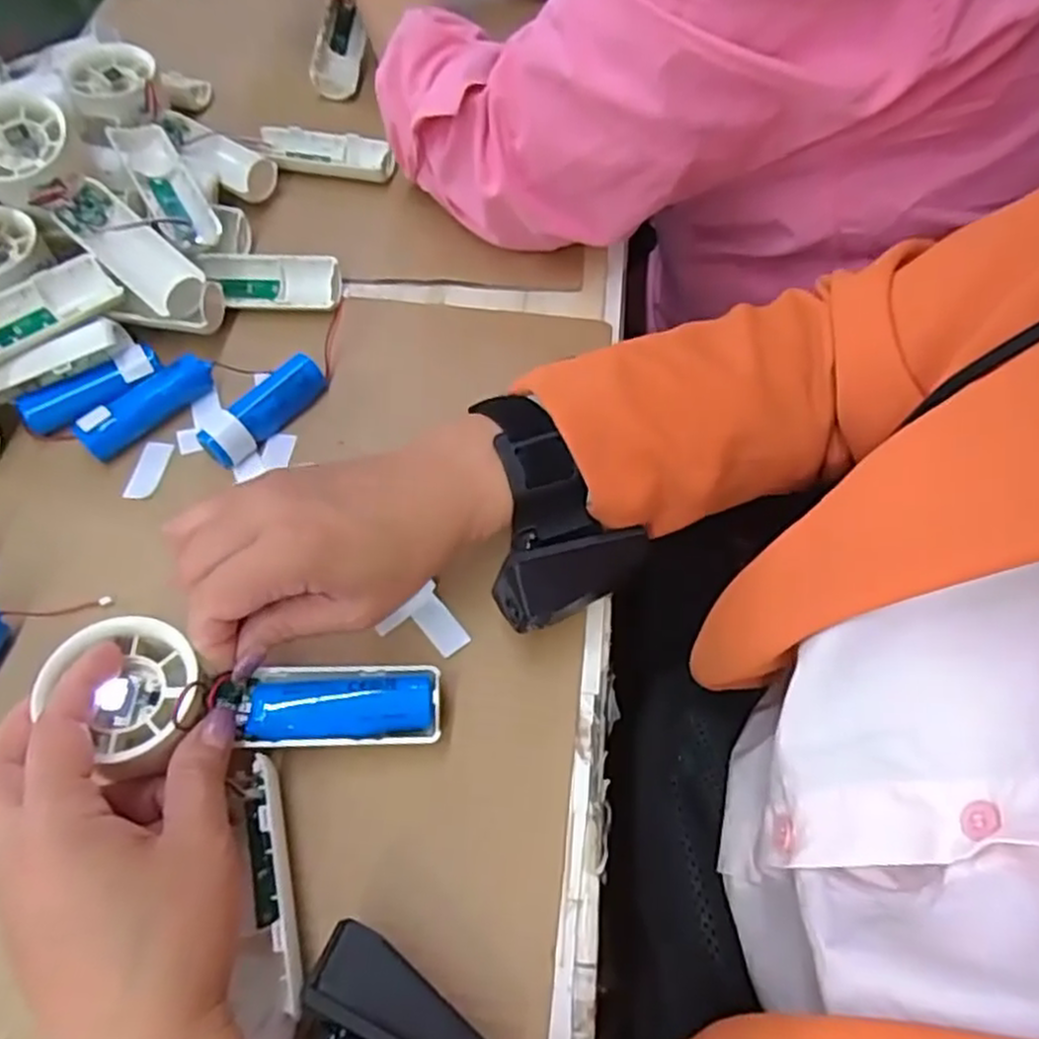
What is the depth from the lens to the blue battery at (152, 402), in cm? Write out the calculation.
Opposite edges: (85, 448), (209, 362)
Actual span across the view ~ 8.1 cm
Apparent span = sqrt((209 - 85)**2 + (448 - 362)**2) = 151 px
Focal length ~ 750 px
Distance from the camera = focal length * actual span / apparent span = 750 * 8.1 / 151 = 40.2 cm
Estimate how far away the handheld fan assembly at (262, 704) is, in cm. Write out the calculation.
Opposite edges: (28, 699), (441, 699)
Actual span across the view ~ 16.6 cm
Apparent span = 441 - 28 = 413 px
Distance from the camera = focal length * actual span / apparent span = 750 * 16.6 / 413 = 30.1 cm
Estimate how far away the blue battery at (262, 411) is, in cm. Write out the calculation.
Opposite edges: (210, 455), (319, 366)
Actual span across the view ~ 7.5 cm
Apparent span = sqrt((319 - 210)**2 + (455 - 366)**2) = 141 px
Distance from the camera = focal length * actual span / apparent span = 750 * 7.5 / 141 = 39.9 cm
